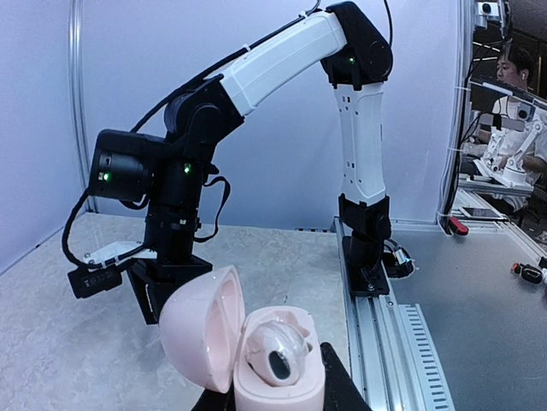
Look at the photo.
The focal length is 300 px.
Say which is more distant from the camera: the spot at (345, 241) or the spot at (332, 52).
the spot at (345, 241)
Is the spot at (427, 311) set back farther from the camera than the spot at (94, 201)? Answer yes or no.
no
For this image, is the spot at (61, 193) less than 94 centimeters away from the camera? Answer yes or no.
yes
Give me the depth of the spot at (108, 306). [centimetres]
about 43.0 centimeters
How far is the spot at (190, 309) from where the picture was taken, in centimetres?
about 6.3 centimeters
